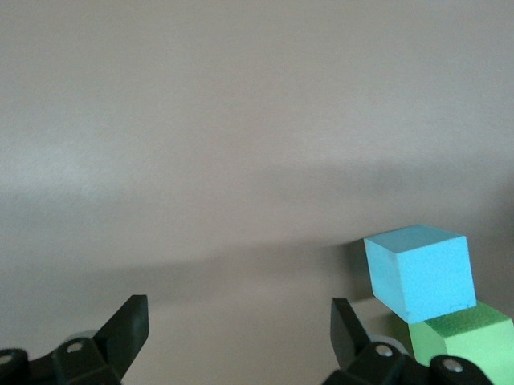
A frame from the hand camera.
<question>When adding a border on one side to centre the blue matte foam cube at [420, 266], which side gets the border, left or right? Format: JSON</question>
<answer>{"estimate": "right"}</answer>
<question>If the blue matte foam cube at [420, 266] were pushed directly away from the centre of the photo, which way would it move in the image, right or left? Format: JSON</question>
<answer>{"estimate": "right"}</answer>
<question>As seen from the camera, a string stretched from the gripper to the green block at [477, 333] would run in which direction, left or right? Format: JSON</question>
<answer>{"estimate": "right"}</answer>
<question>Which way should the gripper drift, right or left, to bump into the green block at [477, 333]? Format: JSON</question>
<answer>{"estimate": "right"}</answer>
